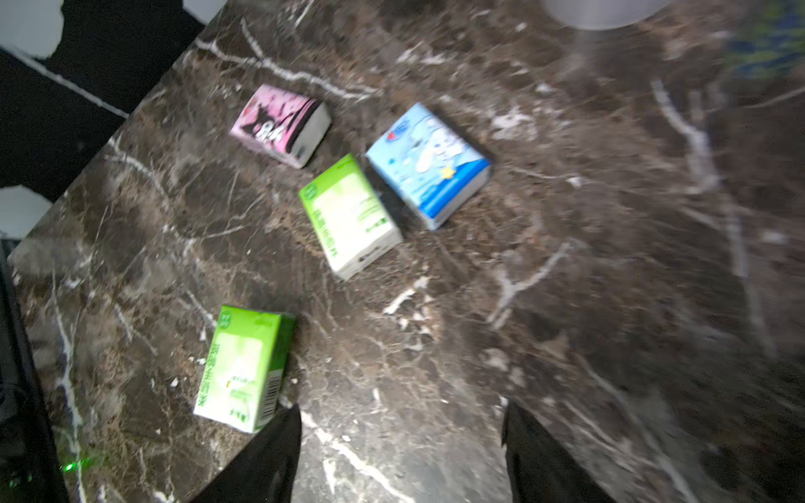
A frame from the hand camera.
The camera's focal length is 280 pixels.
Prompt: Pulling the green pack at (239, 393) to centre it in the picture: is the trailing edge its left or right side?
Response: left

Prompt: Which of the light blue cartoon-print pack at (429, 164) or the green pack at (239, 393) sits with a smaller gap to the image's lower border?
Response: the green pack

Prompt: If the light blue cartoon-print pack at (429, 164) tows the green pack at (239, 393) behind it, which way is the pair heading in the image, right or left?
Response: right

